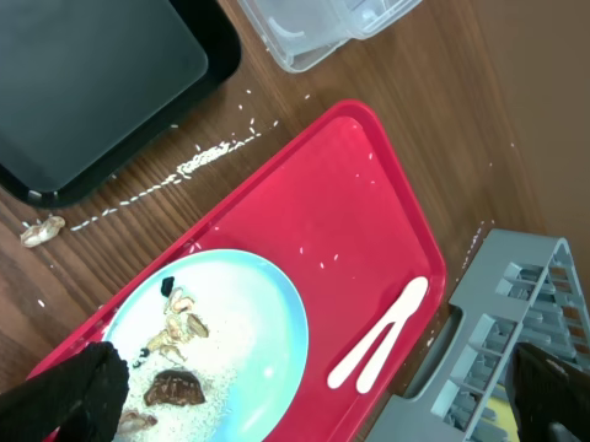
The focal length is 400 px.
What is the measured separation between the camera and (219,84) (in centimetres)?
32.4

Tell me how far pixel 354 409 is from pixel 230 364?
18.5cm

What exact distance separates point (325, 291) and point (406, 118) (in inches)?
9.23

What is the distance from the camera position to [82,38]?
27.9 cm

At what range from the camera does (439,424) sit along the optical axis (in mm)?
438

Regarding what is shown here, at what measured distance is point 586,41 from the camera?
0.49 metres

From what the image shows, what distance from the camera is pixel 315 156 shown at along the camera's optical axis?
1.306ft

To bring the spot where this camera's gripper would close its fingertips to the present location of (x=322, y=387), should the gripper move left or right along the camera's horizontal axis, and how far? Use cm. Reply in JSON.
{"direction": "right", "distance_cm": 2.6}

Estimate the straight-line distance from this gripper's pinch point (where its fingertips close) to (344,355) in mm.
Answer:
364

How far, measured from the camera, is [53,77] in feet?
0.89

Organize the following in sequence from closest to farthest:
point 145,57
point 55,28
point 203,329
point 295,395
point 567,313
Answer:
point 55,28, point 145,57, point 203,329, point 295,395, point 567,313

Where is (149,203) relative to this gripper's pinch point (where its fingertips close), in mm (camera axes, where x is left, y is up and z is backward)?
(115, 47, -215)

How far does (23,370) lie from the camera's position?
10.60 inches

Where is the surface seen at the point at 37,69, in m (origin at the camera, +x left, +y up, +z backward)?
(0.167, 0.098, -0.266)

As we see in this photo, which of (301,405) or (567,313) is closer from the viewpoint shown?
(301,405)

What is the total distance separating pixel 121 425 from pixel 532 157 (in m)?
0.69

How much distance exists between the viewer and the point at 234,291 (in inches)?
13.58

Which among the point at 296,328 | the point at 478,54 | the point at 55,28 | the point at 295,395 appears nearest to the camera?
the point at 55,28

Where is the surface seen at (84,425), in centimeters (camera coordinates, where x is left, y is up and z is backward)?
(4.4, -4.3, -8.5)

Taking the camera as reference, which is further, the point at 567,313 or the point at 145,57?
the point at 567,313

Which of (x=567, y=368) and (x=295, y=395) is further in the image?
(x=295, y=395)

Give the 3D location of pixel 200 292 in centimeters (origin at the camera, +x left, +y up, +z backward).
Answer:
(7.6, -5.8, -32.8)

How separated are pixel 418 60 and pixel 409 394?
419 mm

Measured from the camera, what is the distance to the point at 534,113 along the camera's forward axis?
60.1cm

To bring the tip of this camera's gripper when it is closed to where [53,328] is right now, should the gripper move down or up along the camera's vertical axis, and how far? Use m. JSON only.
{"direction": "down", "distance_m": 0.039}

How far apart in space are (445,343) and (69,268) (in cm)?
44.6

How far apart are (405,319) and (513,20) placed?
437 millimetres
